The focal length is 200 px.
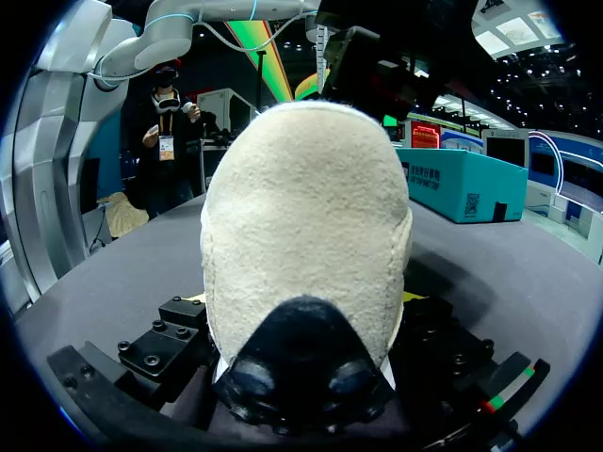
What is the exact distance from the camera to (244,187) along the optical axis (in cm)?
5.8

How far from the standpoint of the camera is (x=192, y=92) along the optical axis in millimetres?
4445

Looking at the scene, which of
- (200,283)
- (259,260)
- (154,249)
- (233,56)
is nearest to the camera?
(259,260)

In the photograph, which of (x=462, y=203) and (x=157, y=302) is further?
(x=462, y=203)

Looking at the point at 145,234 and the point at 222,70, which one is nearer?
the point at 145,234

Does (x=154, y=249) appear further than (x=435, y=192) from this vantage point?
No

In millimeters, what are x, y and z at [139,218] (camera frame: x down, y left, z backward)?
(24, 1607, -1447)

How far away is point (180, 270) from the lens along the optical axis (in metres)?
0.177

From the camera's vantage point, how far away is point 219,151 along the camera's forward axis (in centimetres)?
209.4

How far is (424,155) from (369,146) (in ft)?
1.503

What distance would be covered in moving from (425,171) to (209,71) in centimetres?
646.9

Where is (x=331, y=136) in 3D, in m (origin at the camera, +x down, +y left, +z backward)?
(-0.024, -0.008, -0.057)

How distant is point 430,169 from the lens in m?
0.392

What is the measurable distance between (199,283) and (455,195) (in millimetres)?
427

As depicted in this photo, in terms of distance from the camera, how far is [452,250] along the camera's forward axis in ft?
0.693

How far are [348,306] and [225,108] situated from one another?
556.8 cm

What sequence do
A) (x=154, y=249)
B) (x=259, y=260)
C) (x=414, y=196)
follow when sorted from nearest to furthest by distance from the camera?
(x=259, y=260), (x=154, y=249), (x=414, y=196)

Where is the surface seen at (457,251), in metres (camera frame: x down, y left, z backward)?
(0.047, -0.203, -0.208)

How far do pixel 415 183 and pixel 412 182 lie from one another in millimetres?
18

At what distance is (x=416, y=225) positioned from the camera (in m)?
0.307

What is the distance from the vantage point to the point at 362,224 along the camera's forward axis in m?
0.057

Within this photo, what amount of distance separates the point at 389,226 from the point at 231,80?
6230mm

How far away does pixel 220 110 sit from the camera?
4366 mm
